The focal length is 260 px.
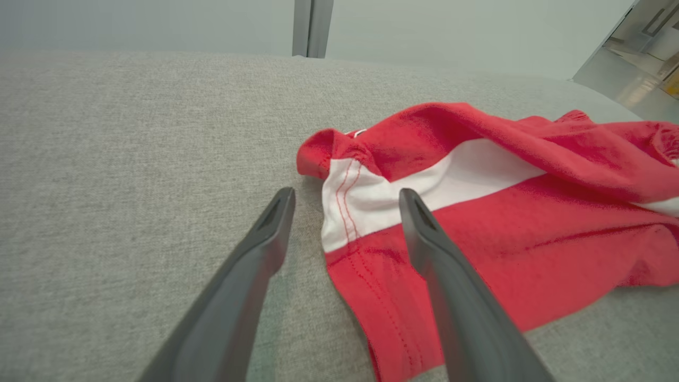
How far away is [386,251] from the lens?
12.5 centimetres

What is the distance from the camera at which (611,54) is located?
2754 millimetres

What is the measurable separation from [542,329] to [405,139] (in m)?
0.118

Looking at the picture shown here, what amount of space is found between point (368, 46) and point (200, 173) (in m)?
0.570

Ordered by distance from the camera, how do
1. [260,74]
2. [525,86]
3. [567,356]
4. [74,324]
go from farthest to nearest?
[525,86]
[260,74]
[567,356]
[74,324]

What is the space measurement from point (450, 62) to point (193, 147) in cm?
74.1

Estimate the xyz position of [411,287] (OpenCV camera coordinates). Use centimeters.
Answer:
(3.2, 4.7, 11.7)

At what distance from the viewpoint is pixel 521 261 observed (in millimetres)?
130

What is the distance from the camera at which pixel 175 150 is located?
0.495ft

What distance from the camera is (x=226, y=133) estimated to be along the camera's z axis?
16.8 cm

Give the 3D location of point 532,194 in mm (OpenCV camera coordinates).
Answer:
(102, 6, 136)

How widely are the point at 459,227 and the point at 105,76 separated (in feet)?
0.887

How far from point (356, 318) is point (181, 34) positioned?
0.572m

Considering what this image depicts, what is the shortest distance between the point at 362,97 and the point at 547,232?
17.1 centimetres

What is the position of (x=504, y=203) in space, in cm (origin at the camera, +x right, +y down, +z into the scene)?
(8.6, 1.1, 13.4)

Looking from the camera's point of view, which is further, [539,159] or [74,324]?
[539,159]

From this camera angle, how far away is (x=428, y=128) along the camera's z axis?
122mm

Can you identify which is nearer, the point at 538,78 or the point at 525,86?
the point at 525,86

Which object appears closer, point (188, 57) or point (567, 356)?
point (567, 356)

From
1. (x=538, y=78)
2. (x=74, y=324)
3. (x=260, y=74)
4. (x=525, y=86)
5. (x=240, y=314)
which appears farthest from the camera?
(x=538, y=78)

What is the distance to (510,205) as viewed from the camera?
13.3cm

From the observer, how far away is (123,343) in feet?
0.295

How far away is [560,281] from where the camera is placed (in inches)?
4.97
